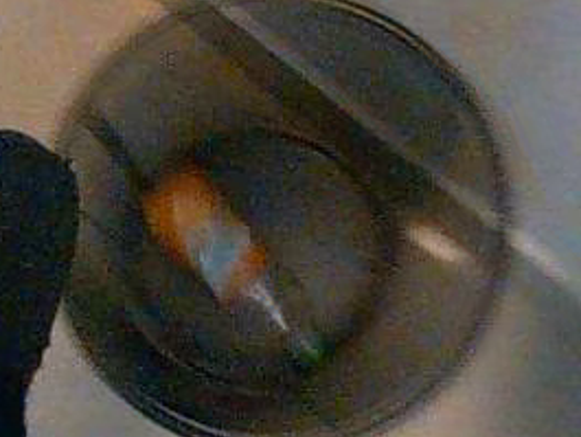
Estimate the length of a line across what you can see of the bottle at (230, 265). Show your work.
True size ≈ 18.7 cm
Edges: (160, 183), (313, 362)
Size in pixels = √((313 − 160)² + (362 − 183)²) = 235 px
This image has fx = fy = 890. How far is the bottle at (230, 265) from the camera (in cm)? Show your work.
Distance from the camera = focal length × true size ÷ size in pixels = 890 × 18.7 ÷ 235 = 70.8 cm
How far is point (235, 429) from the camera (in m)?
0.532
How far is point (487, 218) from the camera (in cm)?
54.9
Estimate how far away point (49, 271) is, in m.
0.087
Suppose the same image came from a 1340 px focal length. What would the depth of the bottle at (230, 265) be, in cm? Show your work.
Distance from the camera = focal length × true size ÷ size in pixels = 1340 × 18.7 ÷ 235 = 106.6 cm
